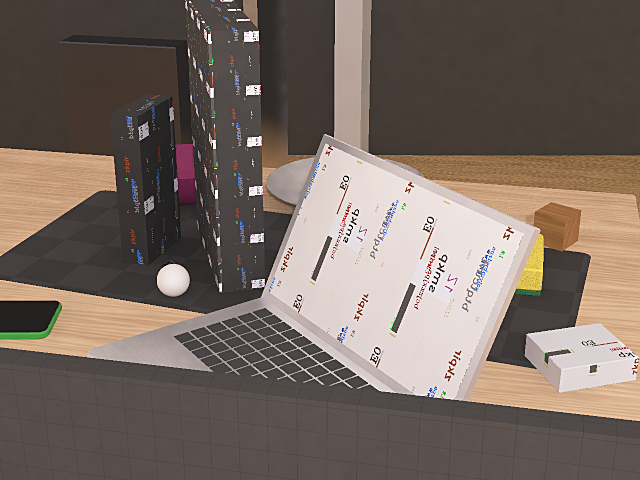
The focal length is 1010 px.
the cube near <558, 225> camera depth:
1.27 metres.
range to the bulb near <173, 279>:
1.14 metres.
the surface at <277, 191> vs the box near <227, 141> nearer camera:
The box near <227, 141>.
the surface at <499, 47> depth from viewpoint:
3.81 metres.
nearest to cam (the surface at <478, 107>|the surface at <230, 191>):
The surface at <230, 191>.
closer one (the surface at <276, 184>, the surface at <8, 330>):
The surface at <8, 330>.
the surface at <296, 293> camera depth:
1.09 metres.
